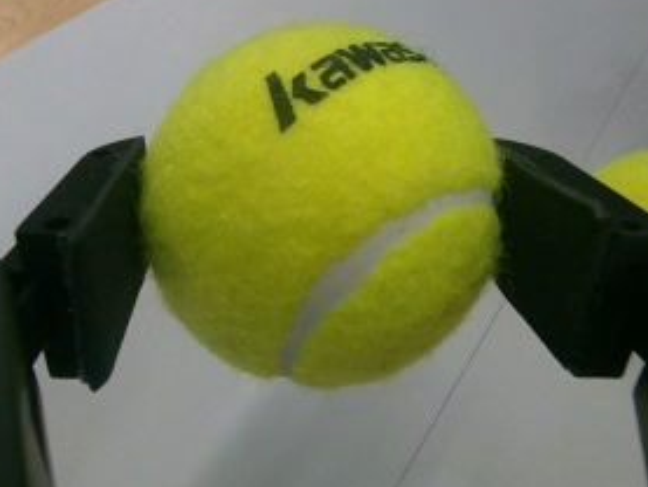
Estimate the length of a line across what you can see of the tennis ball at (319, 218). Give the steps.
Real span ~ 5.3 cm
Opposite edges: (314, 385), (326, 25)
Apparent span = sqrt((326 - 314)**2 + (385 - 25)**2) = 360 px
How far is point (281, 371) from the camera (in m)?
0.076
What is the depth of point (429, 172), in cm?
6.5
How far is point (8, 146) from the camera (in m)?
0.260
